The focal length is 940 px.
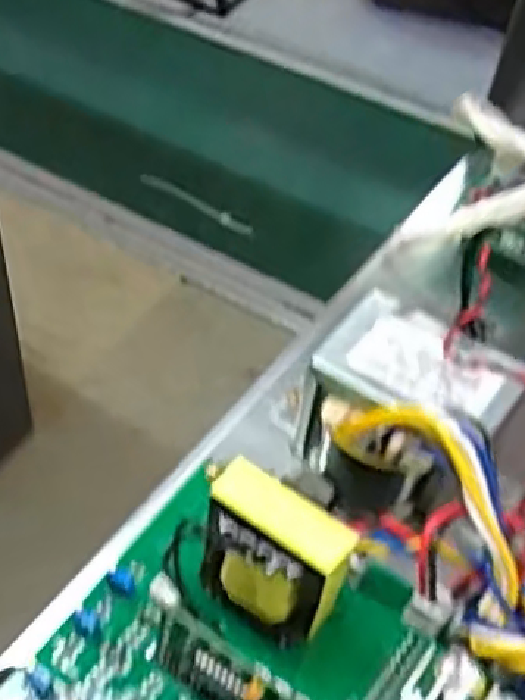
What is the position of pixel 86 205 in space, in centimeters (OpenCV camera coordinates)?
(-17.9, -14.4, 93.2)

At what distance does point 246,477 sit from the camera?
29.5 cm

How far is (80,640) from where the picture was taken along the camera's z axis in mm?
308

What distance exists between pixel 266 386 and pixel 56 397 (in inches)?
15.38

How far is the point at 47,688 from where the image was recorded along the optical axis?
0.291 meters

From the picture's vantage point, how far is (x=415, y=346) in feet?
1.194

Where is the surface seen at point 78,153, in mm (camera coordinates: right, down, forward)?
(-193, -203, 970)

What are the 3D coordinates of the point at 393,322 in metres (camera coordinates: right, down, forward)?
(0.049, -0.010, 0.370)

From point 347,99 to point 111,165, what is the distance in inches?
9.97

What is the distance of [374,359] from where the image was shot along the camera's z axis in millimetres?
356

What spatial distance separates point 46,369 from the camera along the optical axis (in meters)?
0.791

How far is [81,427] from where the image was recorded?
28.80 inches

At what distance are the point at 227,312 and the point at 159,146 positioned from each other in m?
0.221

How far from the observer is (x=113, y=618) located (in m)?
0.317

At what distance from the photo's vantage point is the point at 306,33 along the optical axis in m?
1.252
